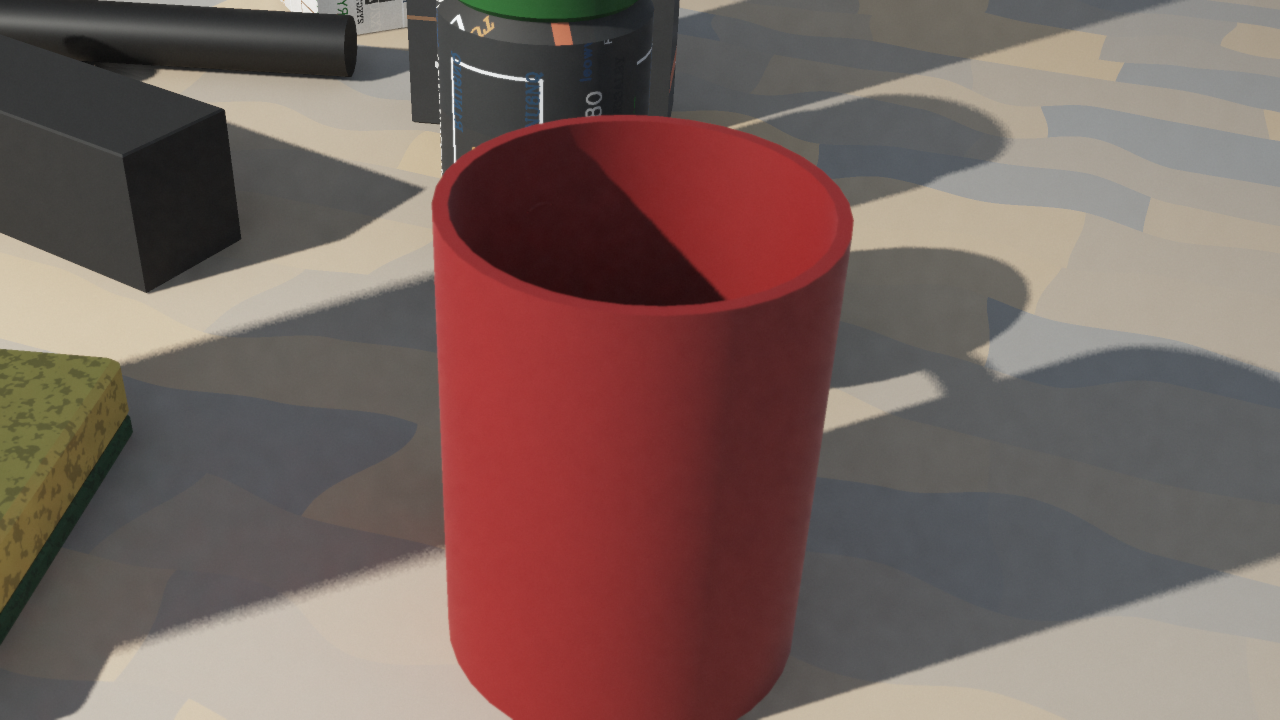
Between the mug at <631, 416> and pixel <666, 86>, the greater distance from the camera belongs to pixel <666, 86>.
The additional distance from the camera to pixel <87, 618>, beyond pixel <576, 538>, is 5.6 centimetres.
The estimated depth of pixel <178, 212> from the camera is 44.2 centimetres.
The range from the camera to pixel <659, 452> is 25.7 centimetres.
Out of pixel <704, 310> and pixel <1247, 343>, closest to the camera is pixel <704, 310>.
